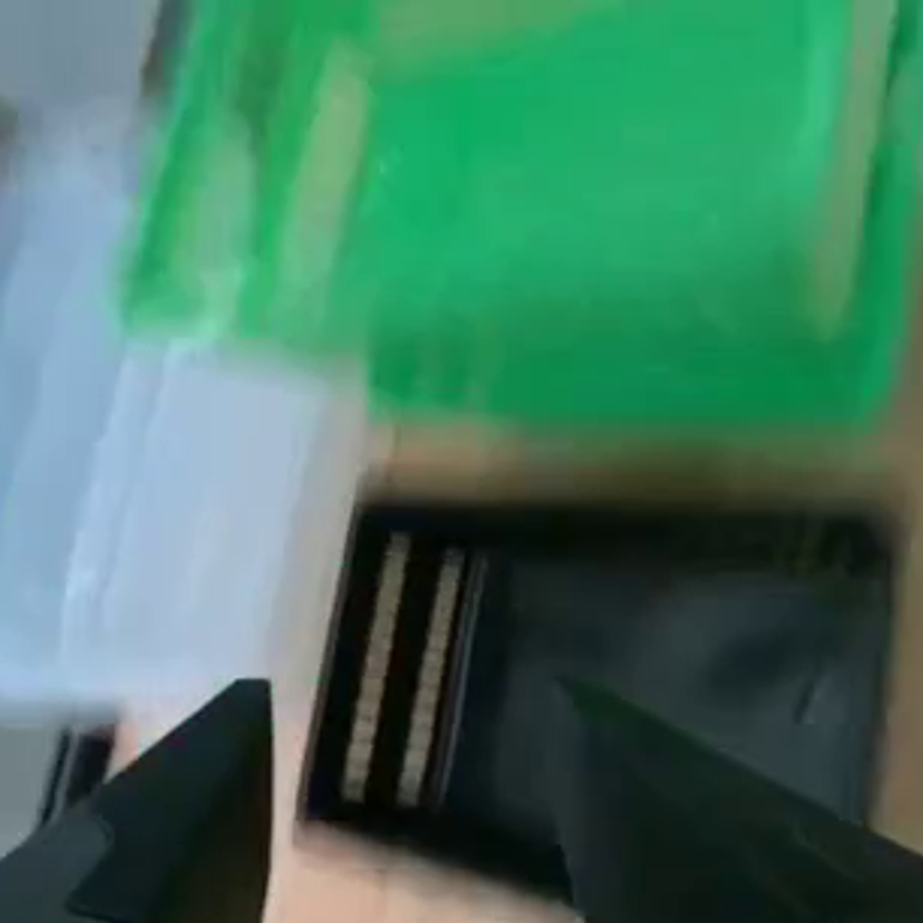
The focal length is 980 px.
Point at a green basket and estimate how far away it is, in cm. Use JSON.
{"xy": [650, 227], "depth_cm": 20.7}
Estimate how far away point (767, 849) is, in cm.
6.7
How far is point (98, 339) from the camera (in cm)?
42.0
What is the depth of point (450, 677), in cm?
33.1
